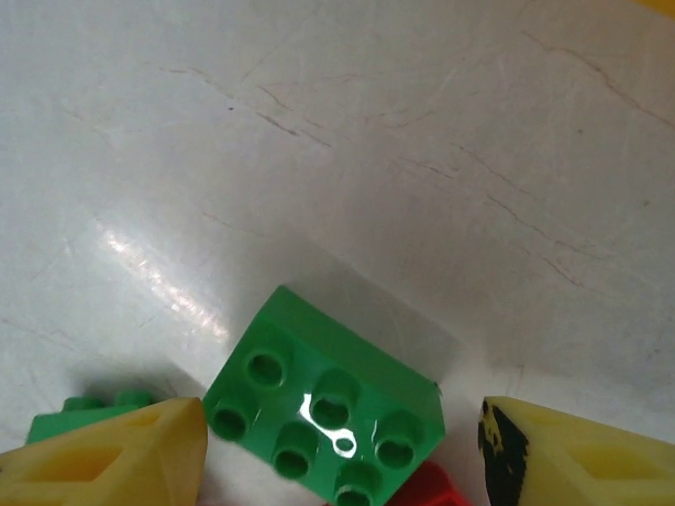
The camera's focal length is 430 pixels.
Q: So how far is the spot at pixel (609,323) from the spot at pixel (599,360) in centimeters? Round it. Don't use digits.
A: one centimetre
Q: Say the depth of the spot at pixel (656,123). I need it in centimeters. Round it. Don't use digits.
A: nine centimetres
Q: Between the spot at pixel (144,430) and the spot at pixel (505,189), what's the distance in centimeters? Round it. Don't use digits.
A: nine centimetres
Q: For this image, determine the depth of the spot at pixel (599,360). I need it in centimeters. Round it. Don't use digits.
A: ten centimetres
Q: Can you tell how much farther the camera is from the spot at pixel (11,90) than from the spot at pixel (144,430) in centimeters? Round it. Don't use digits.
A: three centimetres
